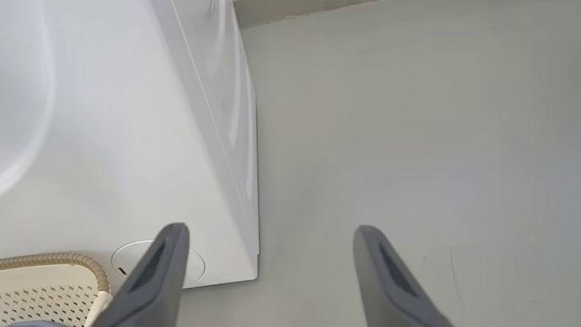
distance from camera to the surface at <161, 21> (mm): 284
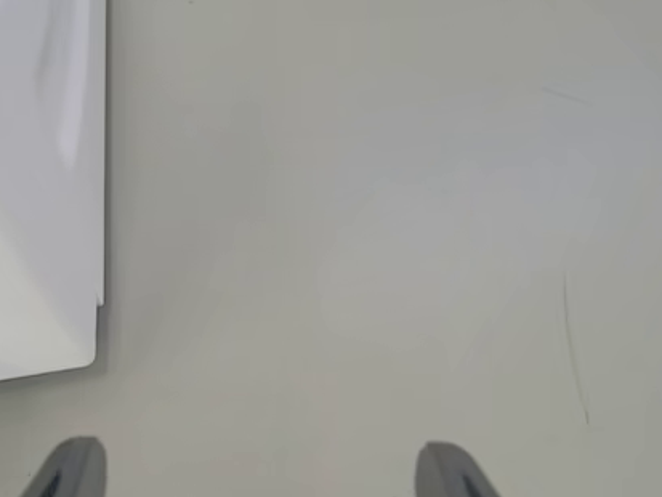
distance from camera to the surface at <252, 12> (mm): 542
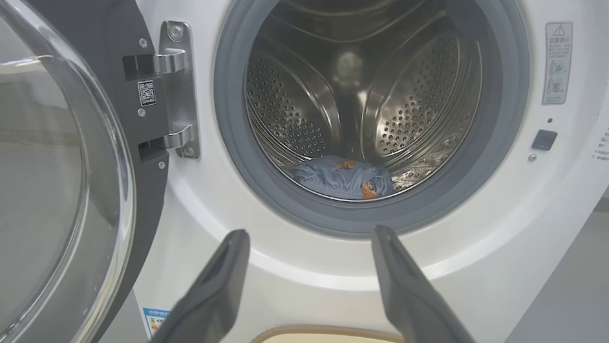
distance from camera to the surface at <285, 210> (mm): 408
